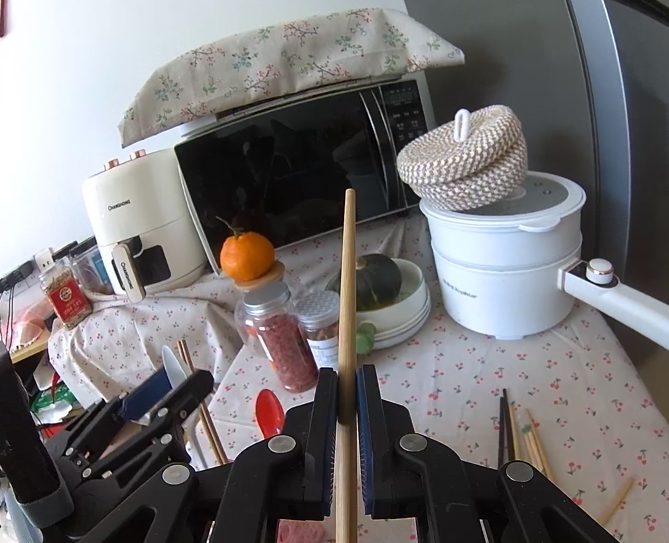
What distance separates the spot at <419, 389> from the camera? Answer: 39.9 cm
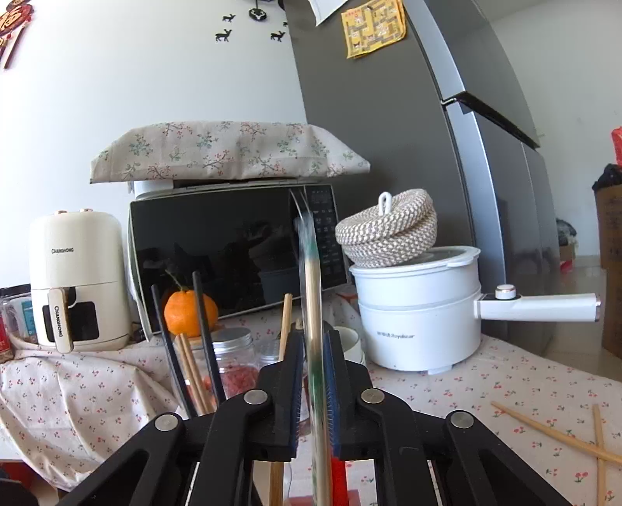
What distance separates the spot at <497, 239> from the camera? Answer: 51.8 cm
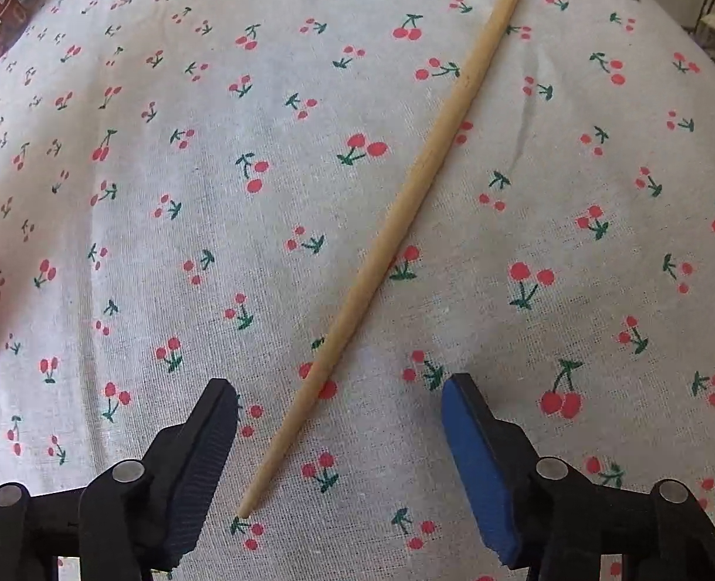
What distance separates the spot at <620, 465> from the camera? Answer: 10.4 cm
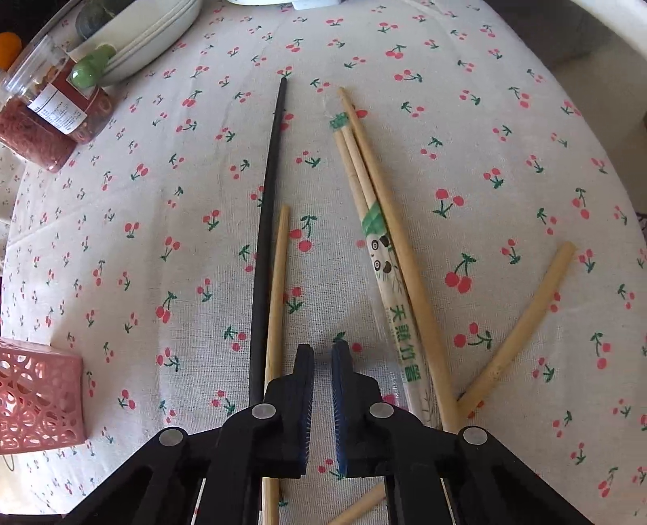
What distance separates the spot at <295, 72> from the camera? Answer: 16.9 cm
